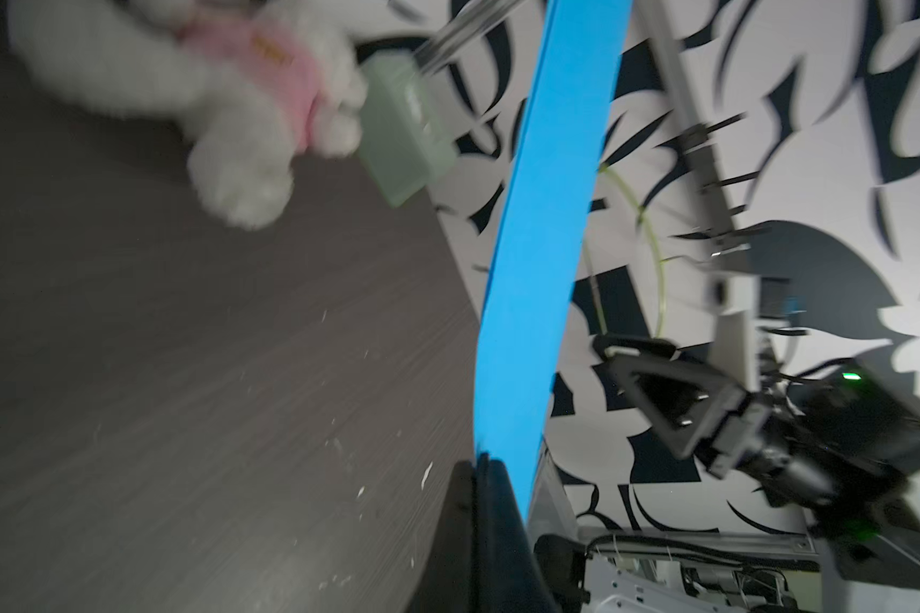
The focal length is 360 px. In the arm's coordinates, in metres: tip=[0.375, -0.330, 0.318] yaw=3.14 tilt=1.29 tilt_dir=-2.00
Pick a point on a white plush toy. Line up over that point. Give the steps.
White plush toy: at (256, 81)
Going straight down, the gripper lands at: (93, 518)
Error right in the image ≈ -0.055 m (measured parallel to the ground, though from here the point appears right of the landing spot)
Error up in the image ≈ 0.316 m
Image right, in the arm's axes = (cos(yaw), sin(yaw)) = (cos(3.14), sin(3.14)) = (-1.000, 0.002)
Image up, in the arm's axes = (-sin(yaw), cos(yaw)) = (-0.002, -1.000)
Move = error right × image right + error up × image up = -0.055 × (-1.000, 0.002) + 0.316 × (-0.002, -1.000) = (0.054, -0.316) m
New position = tip + move = (0.375, -0.330) + (0.054, -0.316) = (0.429, -0.646) m
Distance to move = √(0.054² + (-0.316)²) = 0.321 m
Lined up before moving (within 0.02 m)? 0.321 ≥ 0.02, so no
